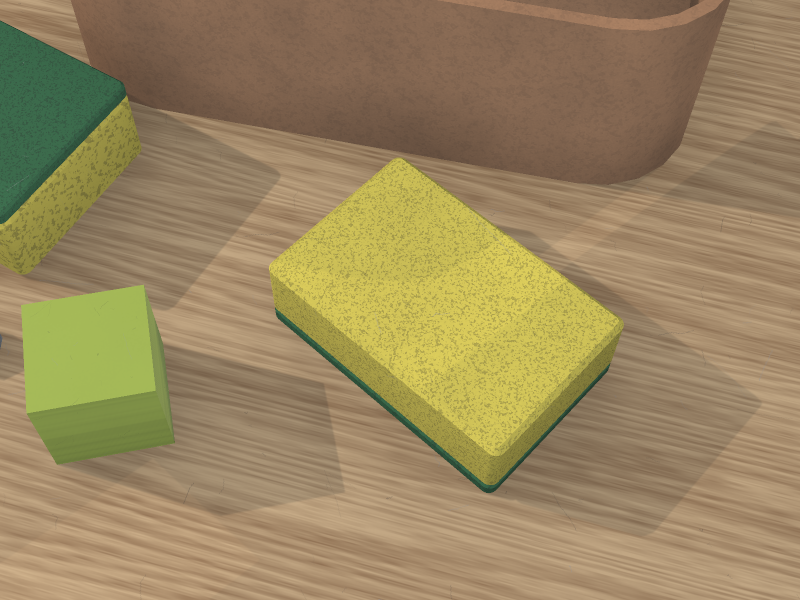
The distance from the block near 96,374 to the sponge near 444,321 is 4.5 inches.
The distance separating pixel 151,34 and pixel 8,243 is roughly 3.8 inches.
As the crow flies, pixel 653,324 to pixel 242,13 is 7.4 inches.
